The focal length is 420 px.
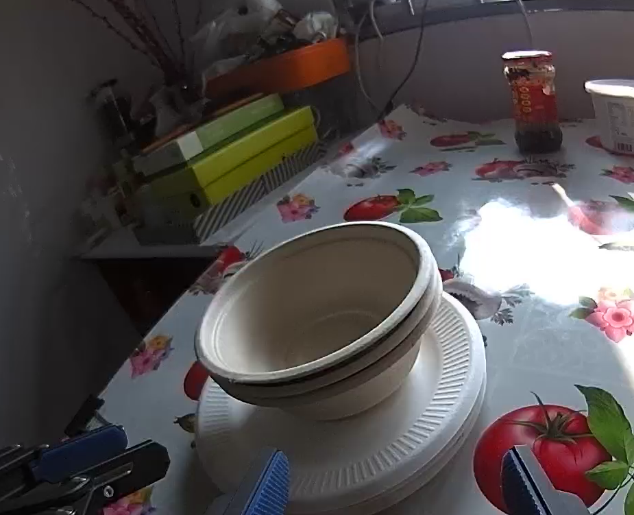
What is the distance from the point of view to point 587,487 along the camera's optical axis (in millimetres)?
137

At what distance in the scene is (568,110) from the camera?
2.016ft

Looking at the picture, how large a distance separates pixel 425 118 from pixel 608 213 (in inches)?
18.55

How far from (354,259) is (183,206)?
0.476m

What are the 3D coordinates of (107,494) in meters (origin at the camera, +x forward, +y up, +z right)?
(0.138, -0.090, -0.091)

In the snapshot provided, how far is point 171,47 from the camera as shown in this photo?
0.938m

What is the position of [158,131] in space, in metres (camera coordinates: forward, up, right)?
(1.002, 0.335, -0.411)

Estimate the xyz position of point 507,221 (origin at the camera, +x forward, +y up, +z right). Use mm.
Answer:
(357, 38, 171)

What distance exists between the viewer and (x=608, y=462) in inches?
5.60

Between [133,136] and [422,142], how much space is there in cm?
78.9

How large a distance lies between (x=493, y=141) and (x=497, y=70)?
20.1 centimetres

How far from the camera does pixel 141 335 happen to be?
1198 mm

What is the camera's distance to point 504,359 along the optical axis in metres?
0.223

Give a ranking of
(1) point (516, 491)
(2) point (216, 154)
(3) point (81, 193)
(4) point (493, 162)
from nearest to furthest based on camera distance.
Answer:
(1) point (516, 491)
(4) point (493, 162)
(2) point (216, 154)
(3) point (81, 193)

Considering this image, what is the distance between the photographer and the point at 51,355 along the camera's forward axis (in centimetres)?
97.4

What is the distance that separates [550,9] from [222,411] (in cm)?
76.3

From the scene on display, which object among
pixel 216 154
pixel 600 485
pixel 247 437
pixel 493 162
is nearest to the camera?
pixel 600 485

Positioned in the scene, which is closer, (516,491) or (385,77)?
(516,491)

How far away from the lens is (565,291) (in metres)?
0.252

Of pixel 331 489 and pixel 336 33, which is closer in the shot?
pixel 331 489

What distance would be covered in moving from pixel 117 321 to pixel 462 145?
1030 millimetres

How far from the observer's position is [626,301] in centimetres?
22.3

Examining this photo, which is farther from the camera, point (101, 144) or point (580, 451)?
point (101, 144)
